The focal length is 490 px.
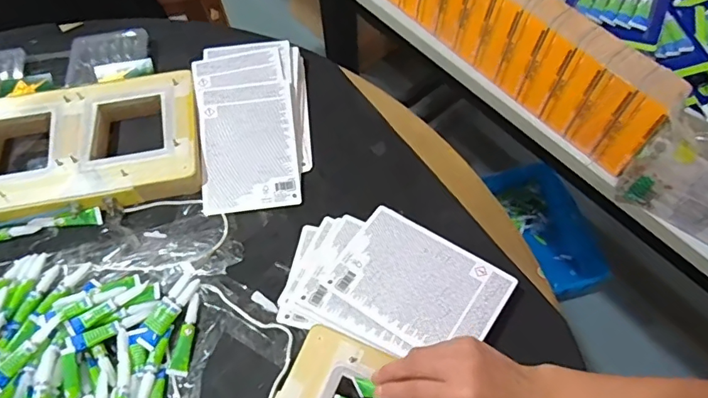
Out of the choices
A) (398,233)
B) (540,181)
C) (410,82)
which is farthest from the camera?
(410,82)

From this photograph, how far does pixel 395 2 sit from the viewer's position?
73.3 centimetres

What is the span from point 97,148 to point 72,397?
284mm

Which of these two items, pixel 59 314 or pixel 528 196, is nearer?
pixel 59 314

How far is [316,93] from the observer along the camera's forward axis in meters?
0.65

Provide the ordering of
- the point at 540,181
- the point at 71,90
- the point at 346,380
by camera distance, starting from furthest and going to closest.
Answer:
the point at 540,181 > the point at 71,90 > the point at 346,380

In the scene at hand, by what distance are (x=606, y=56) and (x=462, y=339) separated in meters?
0.34

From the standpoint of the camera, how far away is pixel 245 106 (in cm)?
60.9

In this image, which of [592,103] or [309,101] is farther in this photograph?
[309,101]

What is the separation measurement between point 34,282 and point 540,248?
1221mm

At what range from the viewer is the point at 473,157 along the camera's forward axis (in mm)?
1480

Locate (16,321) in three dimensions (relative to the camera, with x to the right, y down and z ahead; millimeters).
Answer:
(-344, 124, 495)

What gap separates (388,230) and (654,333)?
1.07 meters

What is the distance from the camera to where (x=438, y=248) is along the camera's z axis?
51.7 cm

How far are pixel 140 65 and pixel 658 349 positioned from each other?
130.7 centimetres

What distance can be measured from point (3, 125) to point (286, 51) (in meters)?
0.37

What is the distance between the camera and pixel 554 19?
0.54 m

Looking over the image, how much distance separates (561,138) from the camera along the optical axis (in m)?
0.60

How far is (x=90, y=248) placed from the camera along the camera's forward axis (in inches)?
21.83

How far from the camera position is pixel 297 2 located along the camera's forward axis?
5.822 feet

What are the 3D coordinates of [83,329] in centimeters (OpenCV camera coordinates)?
(-27.2, 13.2, 48.9)

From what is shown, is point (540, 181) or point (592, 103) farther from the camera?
point (540, 181)

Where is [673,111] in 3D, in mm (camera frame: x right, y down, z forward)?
(316, -87, 481)
